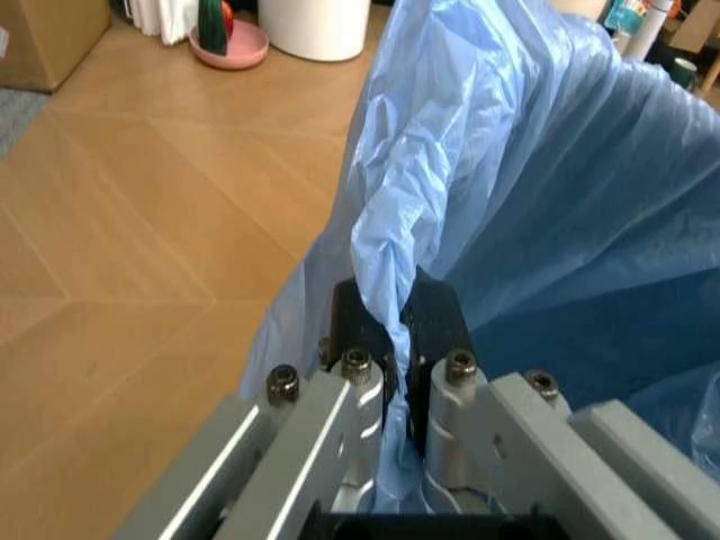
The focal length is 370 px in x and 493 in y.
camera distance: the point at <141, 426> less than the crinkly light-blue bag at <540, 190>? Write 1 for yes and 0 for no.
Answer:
0
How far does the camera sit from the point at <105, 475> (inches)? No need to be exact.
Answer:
Approximately 16 in
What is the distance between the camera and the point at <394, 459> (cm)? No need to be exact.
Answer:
Approximately 11 cm
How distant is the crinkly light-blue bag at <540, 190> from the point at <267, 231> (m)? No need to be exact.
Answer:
Approximately 0.55 m
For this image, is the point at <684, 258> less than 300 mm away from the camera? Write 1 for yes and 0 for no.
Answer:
1
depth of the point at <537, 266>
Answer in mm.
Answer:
Approximately 211 mm
